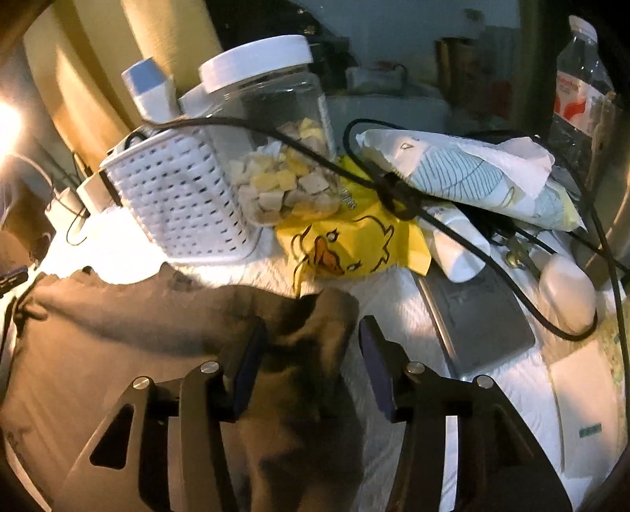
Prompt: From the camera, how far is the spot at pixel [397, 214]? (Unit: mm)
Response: 129mm.

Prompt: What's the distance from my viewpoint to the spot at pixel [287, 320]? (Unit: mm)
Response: 140mm.

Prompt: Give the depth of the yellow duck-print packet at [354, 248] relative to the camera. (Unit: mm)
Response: 134mm.

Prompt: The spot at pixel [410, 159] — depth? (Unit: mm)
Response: 96mm.

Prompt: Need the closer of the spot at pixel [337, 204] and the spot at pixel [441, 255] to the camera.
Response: The spot at pixel [441, 255].

